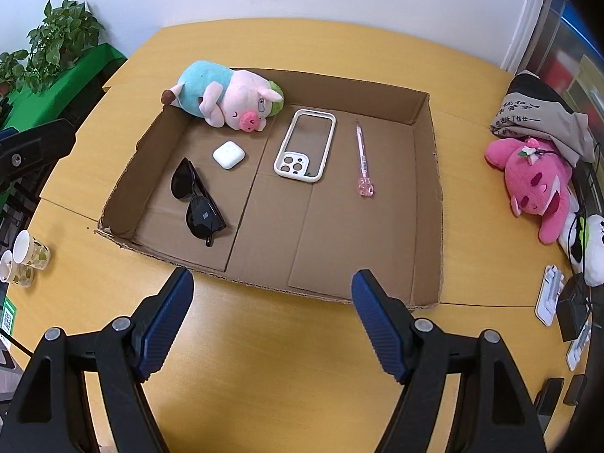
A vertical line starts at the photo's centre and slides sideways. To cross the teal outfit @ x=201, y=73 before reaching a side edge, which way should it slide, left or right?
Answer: left
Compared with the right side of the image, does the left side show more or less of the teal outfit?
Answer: more
